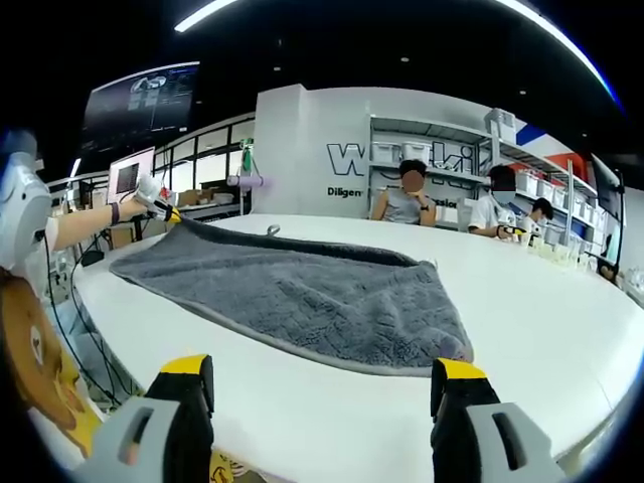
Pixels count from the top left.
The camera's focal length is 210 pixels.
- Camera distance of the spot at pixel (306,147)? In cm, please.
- 305.0 centimetres
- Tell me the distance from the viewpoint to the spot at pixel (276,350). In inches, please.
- 7.2 inches
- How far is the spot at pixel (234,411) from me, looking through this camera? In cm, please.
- 11.4 centimetres
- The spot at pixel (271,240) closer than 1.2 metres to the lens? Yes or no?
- yes
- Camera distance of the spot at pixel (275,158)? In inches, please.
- 121.2 inches
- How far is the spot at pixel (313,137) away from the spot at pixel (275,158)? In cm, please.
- 70.4 centimetres
